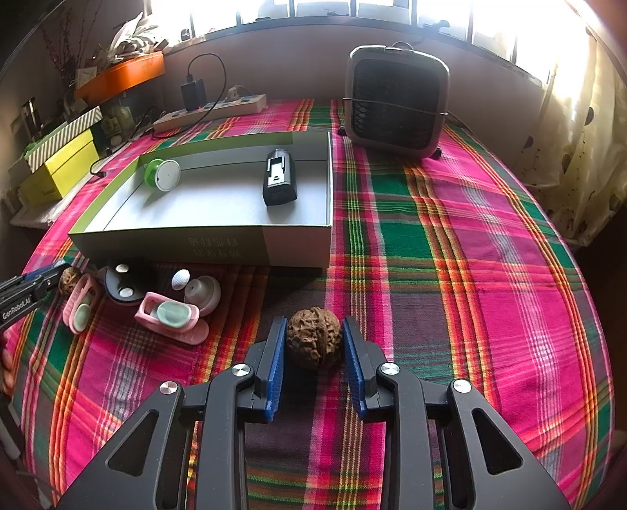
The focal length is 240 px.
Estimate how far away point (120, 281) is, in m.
0.13
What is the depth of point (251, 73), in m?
0.44
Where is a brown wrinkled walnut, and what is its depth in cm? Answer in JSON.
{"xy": [314, 335], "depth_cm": 10.5}
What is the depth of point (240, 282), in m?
0.15
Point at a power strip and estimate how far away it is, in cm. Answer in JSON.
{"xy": [247, 105], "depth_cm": 38.0}
